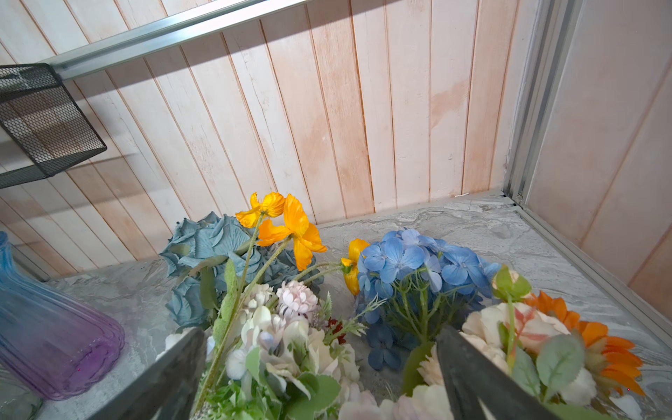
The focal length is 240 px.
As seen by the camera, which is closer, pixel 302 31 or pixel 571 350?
pixel 571 350

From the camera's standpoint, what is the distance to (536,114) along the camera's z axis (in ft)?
1.284

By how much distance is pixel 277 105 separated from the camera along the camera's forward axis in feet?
1.411

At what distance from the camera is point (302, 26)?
37.0cm

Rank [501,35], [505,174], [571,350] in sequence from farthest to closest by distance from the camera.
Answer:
[505,174] → [501,35] → [571,350]

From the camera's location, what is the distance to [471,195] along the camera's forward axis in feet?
1.613

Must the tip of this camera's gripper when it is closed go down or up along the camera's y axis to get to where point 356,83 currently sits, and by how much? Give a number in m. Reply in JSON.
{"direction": "up", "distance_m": 0.251}

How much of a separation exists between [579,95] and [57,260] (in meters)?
1.153

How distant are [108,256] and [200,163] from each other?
0.391 m

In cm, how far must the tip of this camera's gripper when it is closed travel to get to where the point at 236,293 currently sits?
12.9

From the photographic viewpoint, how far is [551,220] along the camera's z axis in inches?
16.82

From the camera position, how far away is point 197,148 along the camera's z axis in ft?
1.552

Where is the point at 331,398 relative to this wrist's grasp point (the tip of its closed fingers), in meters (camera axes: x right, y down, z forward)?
(0.009, 0.063, 0.052)

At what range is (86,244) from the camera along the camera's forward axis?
595mm

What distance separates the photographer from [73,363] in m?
0.324

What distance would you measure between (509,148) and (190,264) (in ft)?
1.889

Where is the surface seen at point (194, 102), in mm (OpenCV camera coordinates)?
(-229, -178, 430)

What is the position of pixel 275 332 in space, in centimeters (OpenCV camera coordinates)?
(-3.5, 9.4, 18.7)

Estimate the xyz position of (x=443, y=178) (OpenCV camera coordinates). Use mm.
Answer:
(262, -55, 493)

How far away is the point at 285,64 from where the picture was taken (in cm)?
39.7

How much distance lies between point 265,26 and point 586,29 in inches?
17.82

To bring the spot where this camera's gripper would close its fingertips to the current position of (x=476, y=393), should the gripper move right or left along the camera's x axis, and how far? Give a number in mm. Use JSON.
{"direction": "right", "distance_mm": 52}

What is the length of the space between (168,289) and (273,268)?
0.334 meters

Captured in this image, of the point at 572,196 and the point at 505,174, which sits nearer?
the point at 572,196

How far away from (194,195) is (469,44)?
58.5cm

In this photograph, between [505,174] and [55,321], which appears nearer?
[55,321]

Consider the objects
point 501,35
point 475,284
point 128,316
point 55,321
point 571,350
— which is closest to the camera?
point 571,350
